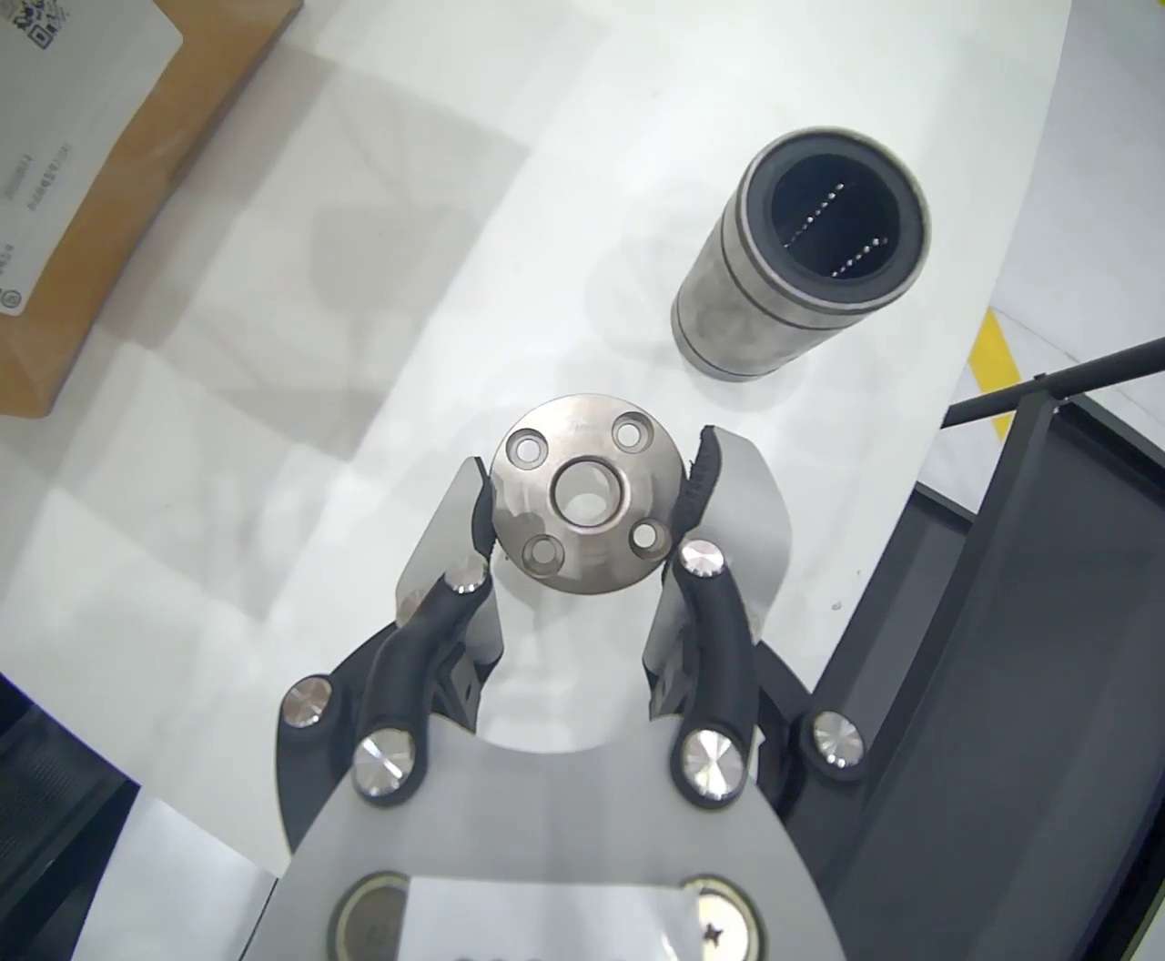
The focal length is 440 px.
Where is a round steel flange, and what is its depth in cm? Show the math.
Location: (588, 475)
Opposite edges: (567, 591), (600, 395)
Apparent span = sqrt((600 - 567)**2 + (591 - 395)**2) = 199 px
Actual span ~ 5.2 cm
Depth = focal length * actual span / apparent span = 440 * 5.2 / 199 = 11.5 cm
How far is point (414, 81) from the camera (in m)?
0.184
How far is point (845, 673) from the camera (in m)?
0.671
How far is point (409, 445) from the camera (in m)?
0.174
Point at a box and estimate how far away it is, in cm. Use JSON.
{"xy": [139, 71], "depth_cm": 14.5}
